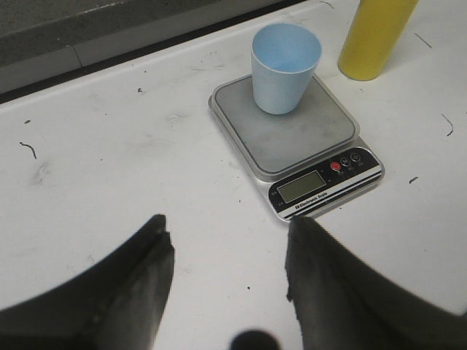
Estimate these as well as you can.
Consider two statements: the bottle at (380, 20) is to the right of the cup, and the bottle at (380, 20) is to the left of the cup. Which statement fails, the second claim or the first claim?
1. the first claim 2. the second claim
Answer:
2
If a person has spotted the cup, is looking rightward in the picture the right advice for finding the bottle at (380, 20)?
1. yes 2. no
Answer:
1
